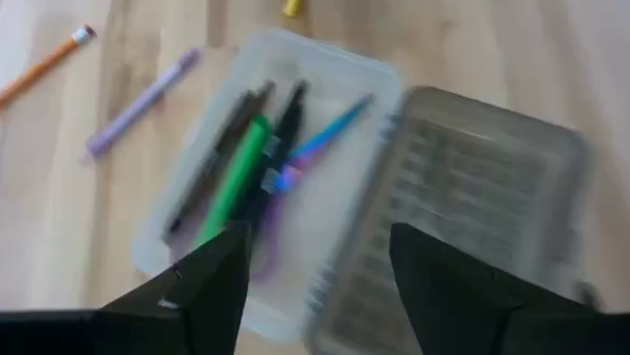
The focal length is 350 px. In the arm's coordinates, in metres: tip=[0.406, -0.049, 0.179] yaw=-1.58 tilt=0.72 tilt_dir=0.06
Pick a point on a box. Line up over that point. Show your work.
Box: pixel (319, 198)
Spot straight below the gripper: (316, 281)
Error right in the picture ≈ 0.004 m
Error up in the picture ≈ 0.064 m
Picture right, in the arm's axes = (cos(yaw), sin(yaw)) = (cos(-1.58), sin(-1.58)) = (-0.009, -1.000)
Picture up, in the arm's axes = (-sin(yaw), cos(yaw)) = (1.000, -0.009)
Move = error right × picture right + error up × picture up = 0.004 × (-0.009, -1.000) + 0.064 × (1.000, -0.009) = (0.064, -0.005) m
Target = tip + move = (0.406, -0.049) + (0.064, -0.005) = (0.470, -0.054) m
Length of the move = √(0.064² + (-0.005)²) = 0.064 m
Lined up before moving (within 0.02 m)? 0.064 ≥ 0.02, so no
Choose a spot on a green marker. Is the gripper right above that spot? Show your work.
Green marker: pixel (235, 180)
Spot straight below the gripper: (316, 281)
Error right in the picture ≈ -0.061 m
Error up in the picture ≈ 0.074 m
Picture right, in the arm's axes = (cos(yaw), sin(yaw)) = (cos(-1.58), sin(-1.58)) = (-0.009, -1.000)
Picture up, in the arm's axes = (-sin(yaw), cos(yaw)) = (1.000, -0.009)
Move = error right × picture right + error up × picture up = -0.061 × (-0.009, -1.000) + 0.074 × (1.000, -0.009) = (0.075, 0.060) m
Target = tip + move = (0.406, -0.049) + (0.075, 0.060) = (0.481, 0.011) m
Length of the move = √(0.075² + 0.060²) = 0.096 m
Lined up (within 0.02 m)? 0.096 ≥ 0.02, so no
